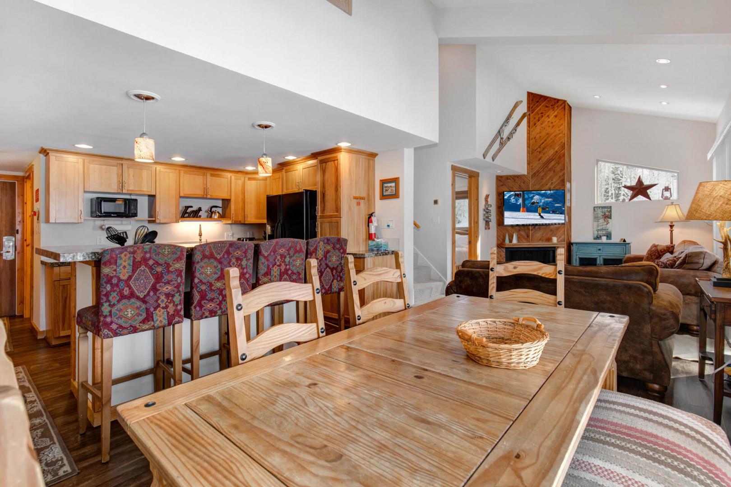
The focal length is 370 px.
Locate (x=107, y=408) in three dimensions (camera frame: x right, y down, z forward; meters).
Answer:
(-1.33, 0.86, 1.93)

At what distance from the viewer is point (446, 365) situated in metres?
1.06

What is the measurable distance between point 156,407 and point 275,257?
1.75m

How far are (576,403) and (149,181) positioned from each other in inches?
217

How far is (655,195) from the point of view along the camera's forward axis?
7.05 meters

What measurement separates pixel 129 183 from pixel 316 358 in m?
4.85

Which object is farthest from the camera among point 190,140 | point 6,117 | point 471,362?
point 190,140

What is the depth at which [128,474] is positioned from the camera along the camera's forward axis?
180 cm

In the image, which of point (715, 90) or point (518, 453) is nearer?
point (518, 453)

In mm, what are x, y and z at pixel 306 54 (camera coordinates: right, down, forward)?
(-432, -1378, 2719)

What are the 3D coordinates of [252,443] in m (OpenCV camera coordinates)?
(-0.21, 0.37, 0.70)

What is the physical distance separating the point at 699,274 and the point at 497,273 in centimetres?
342

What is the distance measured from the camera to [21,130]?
3.39 meters

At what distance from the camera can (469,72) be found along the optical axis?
5.70 metres

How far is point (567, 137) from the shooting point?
7.61 m

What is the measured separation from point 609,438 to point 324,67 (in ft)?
9.22

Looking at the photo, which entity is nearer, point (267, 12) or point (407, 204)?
point (267, 12)

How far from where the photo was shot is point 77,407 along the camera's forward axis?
8.08 feet

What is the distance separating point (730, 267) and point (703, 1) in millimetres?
2451

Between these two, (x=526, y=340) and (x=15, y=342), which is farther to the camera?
(x=15, y=342)

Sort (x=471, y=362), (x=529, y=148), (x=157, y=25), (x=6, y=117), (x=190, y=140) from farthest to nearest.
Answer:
(x=529, y=148) → (x=190, y=140) → (x=6, y=117) → (x=157, y=25) → (x=471, y=362)

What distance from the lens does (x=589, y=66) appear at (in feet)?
16.8

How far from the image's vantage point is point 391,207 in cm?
477
